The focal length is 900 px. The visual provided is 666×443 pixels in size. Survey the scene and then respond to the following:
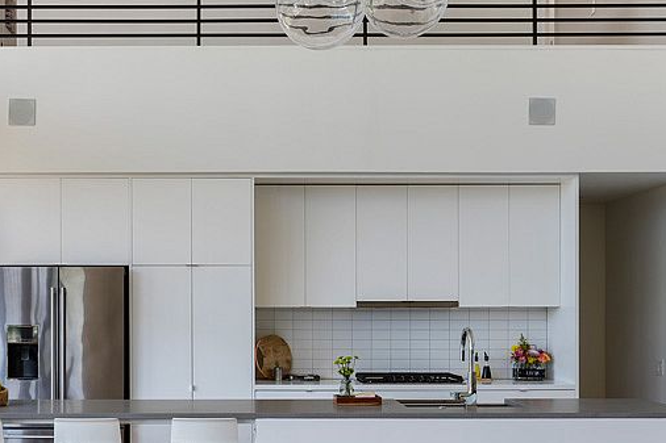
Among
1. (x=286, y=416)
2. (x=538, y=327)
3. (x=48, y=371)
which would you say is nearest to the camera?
(x=286, y=416)

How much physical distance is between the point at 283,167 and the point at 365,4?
10.6ft

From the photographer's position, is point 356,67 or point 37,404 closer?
point 37,404

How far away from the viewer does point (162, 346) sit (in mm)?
6102

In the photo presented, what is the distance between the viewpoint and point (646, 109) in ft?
20.4

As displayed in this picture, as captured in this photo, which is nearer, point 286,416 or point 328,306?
point 286,416

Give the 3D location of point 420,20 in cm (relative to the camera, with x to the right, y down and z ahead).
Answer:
(27, -63, 290)

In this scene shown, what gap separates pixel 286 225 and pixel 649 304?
9.38 feet

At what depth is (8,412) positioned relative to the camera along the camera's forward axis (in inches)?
170

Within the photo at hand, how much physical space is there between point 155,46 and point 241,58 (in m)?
0.57

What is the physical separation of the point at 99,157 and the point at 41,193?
50 centimetres

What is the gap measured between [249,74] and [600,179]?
8.42 ft

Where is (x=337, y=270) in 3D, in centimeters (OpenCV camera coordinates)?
(3, 36, 669)

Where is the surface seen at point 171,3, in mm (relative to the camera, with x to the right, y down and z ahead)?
(-1304, -1755, 7329)

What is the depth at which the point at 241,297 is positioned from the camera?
6150 millimetres

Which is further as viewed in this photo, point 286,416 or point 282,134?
point 282,134

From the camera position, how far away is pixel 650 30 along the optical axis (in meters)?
6.79

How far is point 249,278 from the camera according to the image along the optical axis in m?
6.17

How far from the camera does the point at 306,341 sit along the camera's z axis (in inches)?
276

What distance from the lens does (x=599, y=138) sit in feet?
20.4

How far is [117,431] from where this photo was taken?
14.3 ft

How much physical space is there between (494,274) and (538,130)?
3.68ft

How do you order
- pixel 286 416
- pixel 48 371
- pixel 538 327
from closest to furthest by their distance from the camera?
pixel 286 416 → pixel 48 371 → pixel 538 327
